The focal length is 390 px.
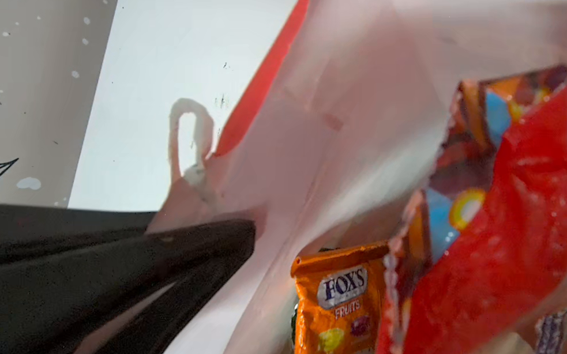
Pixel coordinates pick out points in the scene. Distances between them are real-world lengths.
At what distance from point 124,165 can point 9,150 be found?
0.174 meters

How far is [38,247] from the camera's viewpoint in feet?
0.315

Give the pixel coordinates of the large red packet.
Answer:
[500,250]

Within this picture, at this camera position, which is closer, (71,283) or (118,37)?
(71,283)

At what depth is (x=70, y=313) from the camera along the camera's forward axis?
0.281 ft

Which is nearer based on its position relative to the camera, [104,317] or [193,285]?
[104,317]

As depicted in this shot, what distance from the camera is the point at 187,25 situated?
55.0 centimetres

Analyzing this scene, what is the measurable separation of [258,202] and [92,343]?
56 mm

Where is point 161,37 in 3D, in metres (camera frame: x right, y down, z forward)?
(-0.153, -0.174, 0.575)

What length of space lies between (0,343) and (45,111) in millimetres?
656

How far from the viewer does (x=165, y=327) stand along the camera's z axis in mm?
121

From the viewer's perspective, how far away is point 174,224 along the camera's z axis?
0.112 metres

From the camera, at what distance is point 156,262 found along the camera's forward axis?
4.05 inches

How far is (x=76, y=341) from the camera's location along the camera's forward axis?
3.50 inches

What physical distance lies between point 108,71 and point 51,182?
7.21 inches

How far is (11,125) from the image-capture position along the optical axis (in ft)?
2.063

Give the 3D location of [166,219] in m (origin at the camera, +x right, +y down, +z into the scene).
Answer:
(-0.028, 0.010, 0.110)

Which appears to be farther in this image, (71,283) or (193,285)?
(193,285)
